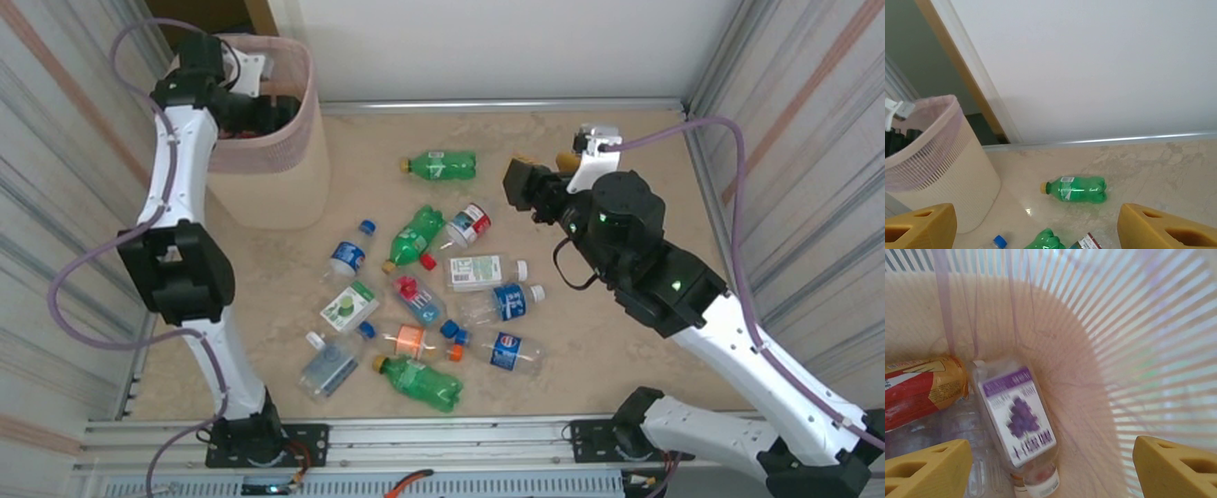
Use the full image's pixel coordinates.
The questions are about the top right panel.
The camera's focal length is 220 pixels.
**Question:** How far in front of the end effector tip, along its axis, is the bin at (940, 169)? A rough figure will do.
**Answer:** About 323 millimetres along the axis.

**Question:** Which side would I find the bin at (940, 169) on relative to my fingers, left or right?
**Answer:** Going by the photo, left.

